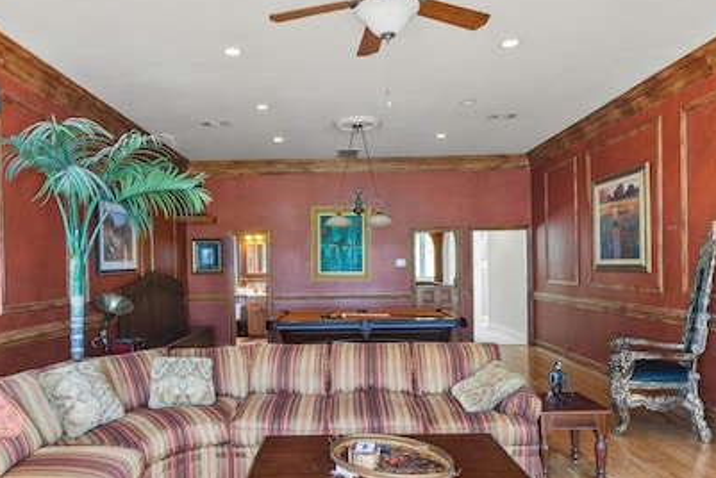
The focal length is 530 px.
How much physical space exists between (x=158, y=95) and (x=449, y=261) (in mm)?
5189

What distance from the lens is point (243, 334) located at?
9.89 metres

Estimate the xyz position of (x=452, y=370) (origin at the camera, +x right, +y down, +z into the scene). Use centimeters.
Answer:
(63, 89, 357)

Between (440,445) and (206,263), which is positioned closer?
(440,445)

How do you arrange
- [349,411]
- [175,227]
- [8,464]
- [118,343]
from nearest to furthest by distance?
[8,464] → [349,411] → [118,343] → [175,227]

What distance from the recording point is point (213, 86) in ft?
15.8

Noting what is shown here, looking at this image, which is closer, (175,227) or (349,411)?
(349,411)

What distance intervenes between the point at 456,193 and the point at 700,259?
431cm

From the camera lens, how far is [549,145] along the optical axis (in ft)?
24.2

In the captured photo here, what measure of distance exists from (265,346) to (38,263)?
1.97 meters

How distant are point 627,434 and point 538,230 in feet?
13.7

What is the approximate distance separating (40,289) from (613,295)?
18.2ft

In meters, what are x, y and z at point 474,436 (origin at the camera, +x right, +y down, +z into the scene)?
(0.57, 0.99, 2.63)

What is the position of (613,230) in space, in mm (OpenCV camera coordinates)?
(2738, -73, 5873)

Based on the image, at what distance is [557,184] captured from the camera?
7.29 meters

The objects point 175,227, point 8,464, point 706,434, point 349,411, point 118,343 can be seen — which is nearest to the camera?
point 8,464

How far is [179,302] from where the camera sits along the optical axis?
755cm

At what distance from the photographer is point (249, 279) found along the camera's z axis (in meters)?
11.3

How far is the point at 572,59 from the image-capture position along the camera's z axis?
4.45m

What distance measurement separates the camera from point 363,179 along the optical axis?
826 centimetres

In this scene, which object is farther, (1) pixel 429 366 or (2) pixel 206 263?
(2) pixel 206 263

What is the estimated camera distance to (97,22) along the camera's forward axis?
3.49 meters

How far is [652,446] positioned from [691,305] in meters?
1.11
